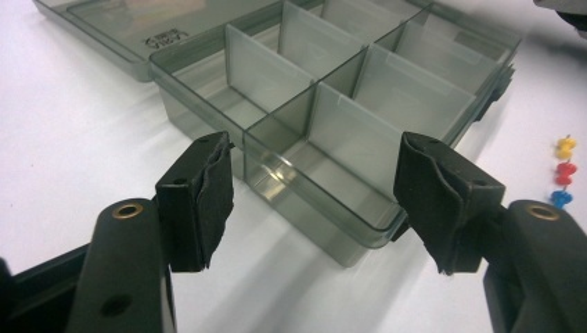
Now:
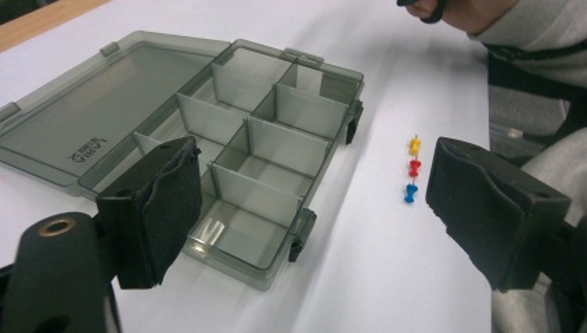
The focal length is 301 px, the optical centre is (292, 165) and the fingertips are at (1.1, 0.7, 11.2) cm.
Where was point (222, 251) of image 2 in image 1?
[315, 185]
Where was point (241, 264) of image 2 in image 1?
[342, 213]
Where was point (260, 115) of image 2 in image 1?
[384, 47]
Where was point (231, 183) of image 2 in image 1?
[334, 115]
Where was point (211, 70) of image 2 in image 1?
out of view
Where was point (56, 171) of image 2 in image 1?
[124, 50]
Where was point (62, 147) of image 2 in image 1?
[137, 30]
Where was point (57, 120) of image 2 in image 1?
[140, 6]
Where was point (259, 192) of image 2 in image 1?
[368, 135]
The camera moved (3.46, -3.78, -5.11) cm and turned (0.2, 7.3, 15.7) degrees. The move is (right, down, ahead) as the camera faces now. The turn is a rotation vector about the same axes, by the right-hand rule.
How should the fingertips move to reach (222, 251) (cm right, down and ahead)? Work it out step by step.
In image 1: (315, 185)
Lens distortion: small
With the camera's turn undone = (315, 185) rotated by (-0.2, -7.3, -15.7) degrees = (282, 184)
Disparity in y = 184 - 251 = -67 px
Pixels from centre = 184 - 165 = 19 px
Depth = (focal length * move down - pixels from centre * move ahead) / disparity = (301 * (-3.78) - 19 * (-5.11)) / (-67) = (-1137.78 - (-97.09)) / (-67) = -1040.69 / (-67) = 15.5 cm
Right of the camera = (x - centre x) * depth / focal length = (222 - 292) * 15.5 / 301 = -3.6 cm
Down from the camera = (y - centre y) * depth / focal length = (251 - 165) * 15.5 / 301 = 4.4 cm
From the fingertips = (right, down, depth) - fingertips = (-3.6, 4.4, 15.5) - (1.1, 0.7, 11.2) = (-4.7, 3.7, 4.3) cm
Would closing now pinch that exact spot? no
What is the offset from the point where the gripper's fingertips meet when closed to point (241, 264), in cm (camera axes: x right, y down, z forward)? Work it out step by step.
In image 1: (342, 213)
Lens distortion: small
With the camera's turn undone = (342, 213) rotated by (-0.2, -7.3, -15.7) degrees = (315, 203)
Disparity in x = 315 - 241 = 74 px
Pixels from centre = 315 - 292 = 23 px
Depth = (focal length * move right - pixels from centre * move ahead) / disparity = (301 * 3.46 - 23 * (-5.11)) / 74 = (1041.46 - (-117.53)) / 74 = 1158.99 / 74 = 15.7 cm
Right of the camera = (x - centre x) * depth / focal length = (241 - 292) * 15.7 / 301 = -2.7 cm
Down from the camera = (y - centre y) * depth / focal length = (264 - 165) * 15.7 / 301 = 5.2 cm
From the fingertips = (right, down, depth) - fingertips = (-2.7, 5.2, 15.7) - (1.1, 0.7, 11.2) = (-3.8, 4.5, 4.5) cm
Would closing now pinch that exact spot? no
